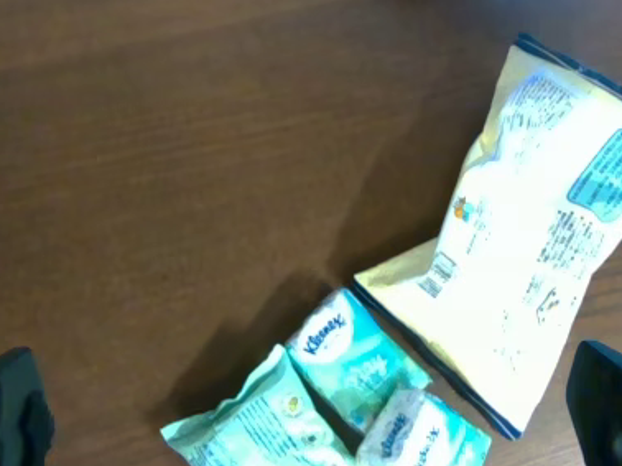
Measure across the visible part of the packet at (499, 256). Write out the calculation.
True span ≈ 20.3 cm
Opposite edges: (435, 361), (608, 81)
Span in the image = sqrt((608 - 435)^2 + (361 - 81)^2) = 329 px
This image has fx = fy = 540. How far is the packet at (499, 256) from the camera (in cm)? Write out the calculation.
Depth = focal length * true span / span in the image = 540 * 20.3 / 329 = 33.3 cm
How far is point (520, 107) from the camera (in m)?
0.328
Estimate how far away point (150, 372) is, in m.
0.323
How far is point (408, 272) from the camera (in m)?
0.323
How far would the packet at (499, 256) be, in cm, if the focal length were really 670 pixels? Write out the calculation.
Depth = focal length * true span / span in the image = 670 * 20.3 / 329 = 41.3 cm
